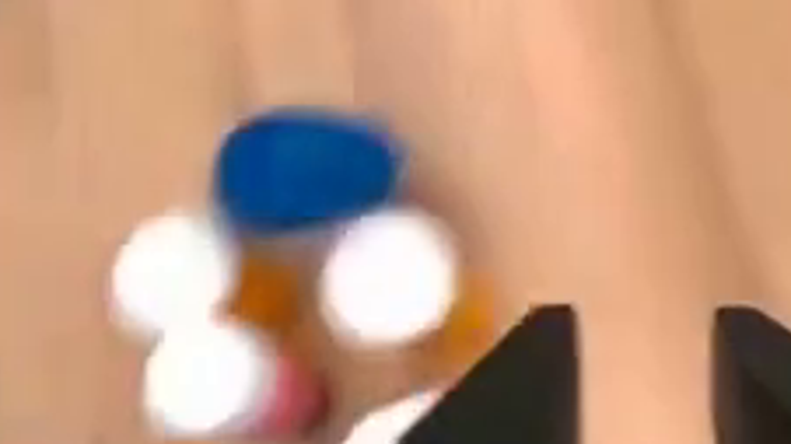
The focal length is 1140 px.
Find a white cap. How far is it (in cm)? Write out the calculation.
Position in the image: (390, 267)
Endpoints: (320, 277), (456, 277)
Size in the image = 456 - 320 = 136 px
Real size ≈ 4.8 cm
Depth = focal length × real size / size in the image = 1140 × 4.8 / 136 = 40.2 cm
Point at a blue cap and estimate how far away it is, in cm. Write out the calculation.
Position in the image: (302, 162)
Endpoints: (215, 173), (400, 173)
Size in the image = 400 - 215 = 185 px
Real size ≈ 6.3 cm
Depth = focal length × real size / size in the image = 1140 × 6.3 / 185 = 38.8 cm
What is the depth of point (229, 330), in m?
0.382
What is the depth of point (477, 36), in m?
0.484
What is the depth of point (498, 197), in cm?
46.0
